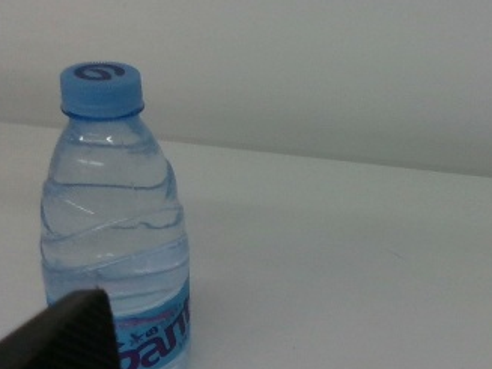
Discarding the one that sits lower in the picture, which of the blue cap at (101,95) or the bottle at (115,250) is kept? the blue cap
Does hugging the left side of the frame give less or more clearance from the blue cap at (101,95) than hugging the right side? less
